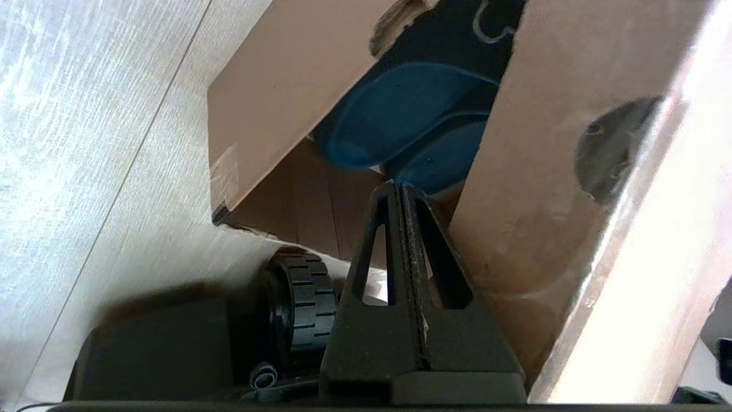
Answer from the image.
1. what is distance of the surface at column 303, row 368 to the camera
16.4 inches.
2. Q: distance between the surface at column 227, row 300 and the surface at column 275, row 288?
4.6 inches.
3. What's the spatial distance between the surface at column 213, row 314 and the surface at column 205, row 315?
0.4 inches.
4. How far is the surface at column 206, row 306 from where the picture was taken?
18.7 inches.
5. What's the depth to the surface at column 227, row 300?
20.5 inches.
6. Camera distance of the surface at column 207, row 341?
17.3 inches.
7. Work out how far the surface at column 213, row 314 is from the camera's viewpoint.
18.4 inches.
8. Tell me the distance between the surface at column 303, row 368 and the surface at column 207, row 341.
4.8 inches.
